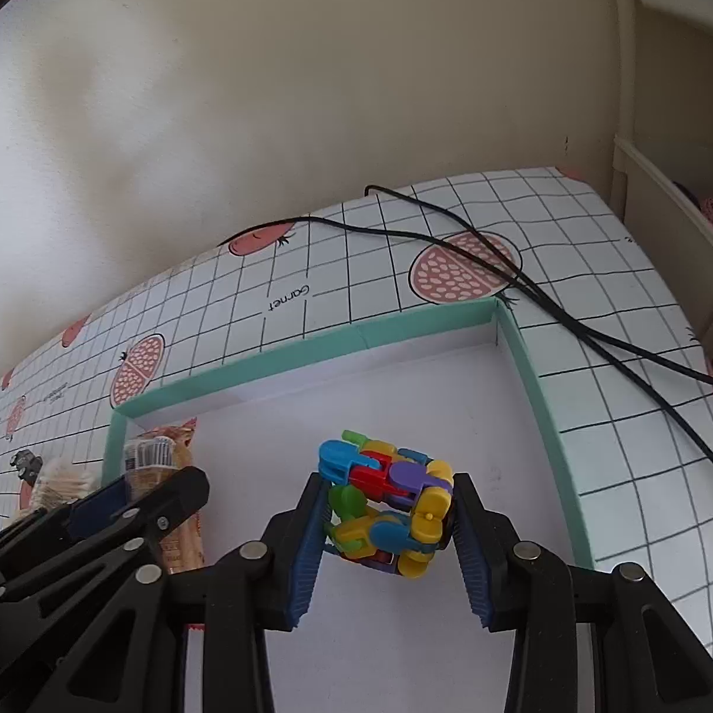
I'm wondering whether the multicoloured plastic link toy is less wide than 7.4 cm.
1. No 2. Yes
2
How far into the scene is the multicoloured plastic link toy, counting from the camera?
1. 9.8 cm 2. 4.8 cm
1
